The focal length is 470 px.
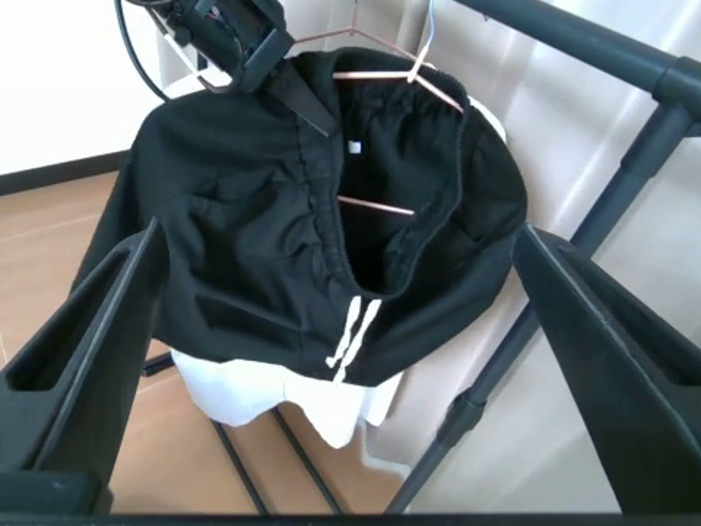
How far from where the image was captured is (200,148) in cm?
39.7

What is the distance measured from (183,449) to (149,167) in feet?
3.502

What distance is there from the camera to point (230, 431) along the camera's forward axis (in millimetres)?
1287

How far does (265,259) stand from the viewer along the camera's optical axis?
456 mm

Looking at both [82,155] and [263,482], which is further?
[82,155]

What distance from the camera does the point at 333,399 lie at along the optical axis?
90.4 centimetres

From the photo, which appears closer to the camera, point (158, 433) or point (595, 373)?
point (595, 373)

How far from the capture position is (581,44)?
1.067 ft

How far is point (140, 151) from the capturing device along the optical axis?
397 mm

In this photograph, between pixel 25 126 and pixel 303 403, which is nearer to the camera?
pixel 303 403

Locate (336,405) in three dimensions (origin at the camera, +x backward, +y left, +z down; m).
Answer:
(-0.904, 0.029, 0.274)

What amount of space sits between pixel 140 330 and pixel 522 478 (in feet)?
3.311

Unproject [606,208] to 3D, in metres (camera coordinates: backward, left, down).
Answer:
(-0.342, -0.177, -0.038)

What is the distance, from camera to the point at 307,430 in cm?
134.0

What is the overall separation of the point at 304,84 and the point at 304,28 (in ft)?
1.804

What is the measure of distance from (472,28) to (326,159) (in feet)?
1.168

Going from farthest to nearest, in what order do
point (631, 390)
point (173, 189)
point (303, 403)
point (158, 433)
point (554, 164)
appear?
point (158, 433) → point (303, 403) → point (554, 164) → point (173, 189) → point (631, 390)

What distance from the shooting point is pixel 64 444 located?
8.0 cm

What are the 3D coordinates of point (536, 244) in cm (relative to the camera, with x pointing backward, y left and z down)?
(-13.9, -5.2, -0.5)

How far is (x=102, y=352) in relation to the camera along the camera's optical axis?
0.098 meters

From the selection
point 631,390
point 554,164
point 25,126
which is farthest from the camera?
point 25,126

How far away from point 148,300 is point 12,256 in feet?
6.082

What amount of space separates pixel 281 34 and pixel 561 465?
835 millimetres
